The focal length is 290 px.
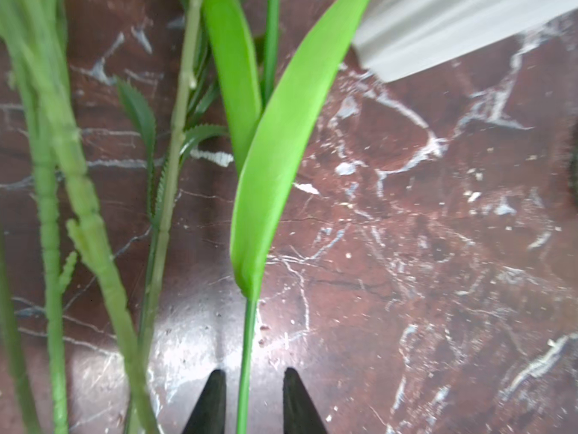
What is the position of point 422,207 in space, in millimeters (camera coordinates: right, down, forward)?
(88, -6, 205)

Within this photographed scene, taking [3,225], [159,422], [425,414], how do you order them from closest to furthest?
[3,225] < [159,422] < [425,414]

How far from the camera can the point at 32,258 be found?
0.331 feet

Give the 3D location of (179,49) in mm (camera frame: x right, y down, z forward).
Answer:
(-49, -70, 123)

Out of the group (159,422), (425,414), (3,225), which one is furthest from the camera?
(425,414)

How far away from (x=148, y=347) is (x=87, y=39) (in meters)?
0.122

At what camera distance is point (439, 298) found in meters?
0.221

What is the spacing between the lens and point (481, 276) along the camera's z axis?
0.243 m

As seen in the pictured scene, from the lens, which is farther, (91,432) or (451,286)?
(451,286)

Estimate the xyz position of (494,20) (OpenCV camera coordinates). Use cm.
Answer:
(7.8, -7.1, 12.1)

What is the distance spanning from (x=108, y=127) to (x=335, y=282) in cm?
14.0

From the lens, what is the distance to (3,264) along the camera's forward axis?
9.7cm

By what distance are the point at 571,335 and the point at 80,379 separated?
1.389ft

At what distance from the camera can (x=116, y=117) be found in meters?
0.112

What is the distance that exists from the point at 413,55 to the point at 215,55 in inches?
4.04

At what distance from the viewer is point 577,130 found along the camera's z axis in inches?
11.61

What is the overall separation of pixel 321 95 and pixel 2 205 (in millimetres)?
124

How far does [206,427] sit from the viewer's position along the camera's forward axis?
6.7cm

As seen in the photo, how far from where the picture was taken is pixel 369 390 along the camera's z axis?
0.195 metres

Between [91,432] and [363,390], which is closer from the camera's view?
[91,432]

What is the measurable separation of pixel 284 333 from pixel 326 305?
30 mm

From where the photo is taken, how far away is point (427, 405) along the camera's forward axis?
0.224 meters

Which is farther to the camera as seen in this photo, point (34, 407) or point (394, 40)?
point (394, 40)
